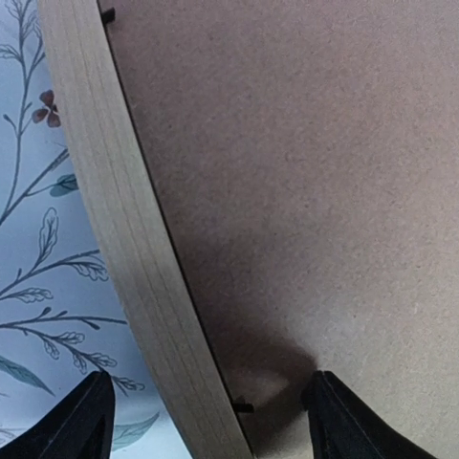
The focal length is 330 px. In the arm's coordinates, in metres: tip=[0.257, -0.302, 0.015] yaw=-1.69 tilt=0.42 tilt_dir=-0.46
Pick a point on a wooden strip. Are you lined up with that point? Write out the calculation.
Wooden strip: at (120, 203)
Going straight down, the gripper lands at: (211, 389)
Gap right in the image: about -0.023 m
Gap up in the image: about 0.058 m
Image right, in the arm's axes = (cos(yaw), sin(yaw)) = (cos(-1.69), sin(-1.69)) = (-0.119, -0.993)
Image up, in the arm's axes = (-sin(yaw), cos(yaw)) = (0.993, -0.119)
Move = gap right * image right + gap up * image up = -0.023 * (-0.119, -0.993) + 0.058 * (0.993, -0.119) = (0.060, 0.016) m
New position = tip + move = (0.257, -0.302) + (0.060, 0.016) = (0.317, -0.286) m
Distance to move = sqrt(0.060^2 + 0.016^2) = 0.062 m
Lined up (within 0.02 m)? 0.062 >= 0.02, so no
